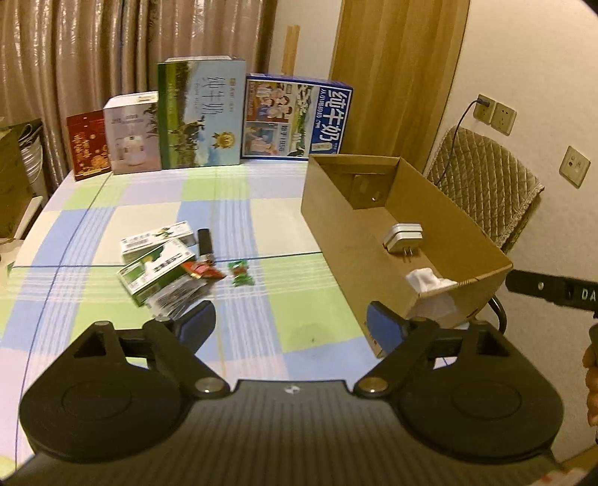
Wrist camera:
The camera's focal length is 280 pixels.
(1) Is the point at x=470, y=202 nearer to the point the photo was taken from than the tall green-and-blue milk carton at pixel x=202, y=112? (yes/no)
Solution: no
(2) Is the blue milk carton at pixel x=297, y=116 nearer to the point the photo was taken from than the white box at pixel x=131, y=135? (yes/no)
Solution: no
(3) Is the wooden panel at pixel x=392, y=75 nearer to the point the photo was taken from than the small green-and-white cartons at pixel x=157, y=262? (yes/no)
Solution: no
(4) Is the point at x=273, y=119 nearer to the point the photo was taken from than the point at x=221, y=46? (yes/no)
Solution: yes
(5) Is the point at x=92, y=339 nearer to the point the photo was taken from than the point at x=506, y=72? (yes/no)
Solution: yes
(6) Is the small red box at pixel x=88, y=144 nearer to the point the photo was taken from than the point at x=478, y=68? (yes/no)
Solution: yes
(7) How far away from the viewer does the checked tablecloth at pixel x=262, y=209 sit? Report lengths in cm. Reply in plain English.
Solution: The distance between the lens and the checked tablecloth at pixel x=262, y=209 is 56.2 cm.
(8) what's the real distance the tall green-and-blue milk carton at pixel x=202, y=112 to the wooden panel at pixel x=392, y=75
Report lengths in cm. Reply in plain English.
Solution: The 3D distance between the tall green-and-blue milk carton at pixel x=202, y=112 and the wooden panel at pixel x=392, y=75 comes to 60.2 cm.
